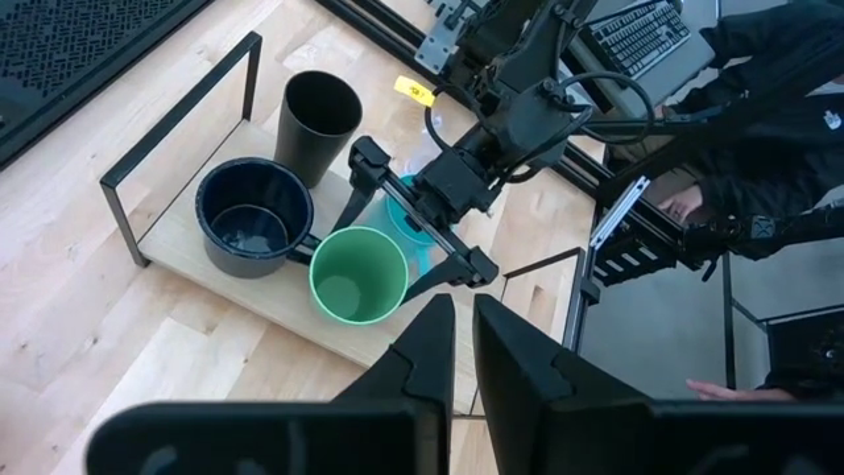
Is the gripper located right or left of the tall black cup at [321, 116] in the camera view? -> right
Looking at the frame, which way is the tall black cup at [321, 116] from the dark mug at [253, 197], up or down? -> up
Horizontally in the frame, is the hand to the right or left of the dark mug at [253, 197]? -> right
Relative to the green cup at [359, 264], how far left/right, up/down and forward/back is the tall black cup at [321, 116], using the camera's directions? In mm, please. Use signs: + is right and up and forward. -> [-46, +160, +26]
